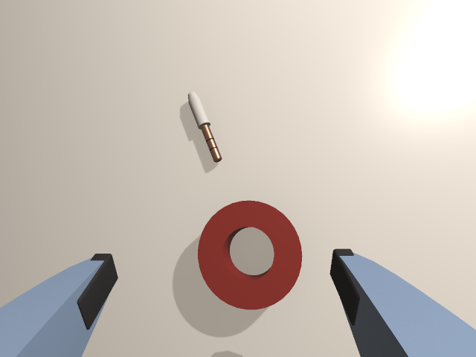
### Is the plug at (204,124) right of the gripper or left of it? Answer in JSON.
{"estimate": "left"}

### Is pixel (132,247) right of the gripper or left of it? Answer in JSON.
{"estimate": "left"}

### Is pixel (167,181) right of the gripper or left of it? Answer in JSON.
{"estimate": "left"}

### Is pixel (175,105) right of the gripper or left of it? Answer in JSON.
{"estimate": "left"}

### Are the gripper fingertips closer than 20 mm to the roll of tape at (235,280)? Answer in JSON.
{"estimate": false}

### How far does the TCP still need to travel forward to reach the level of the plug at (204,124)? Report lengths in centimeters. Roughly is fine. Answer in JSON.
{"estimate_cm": 10}

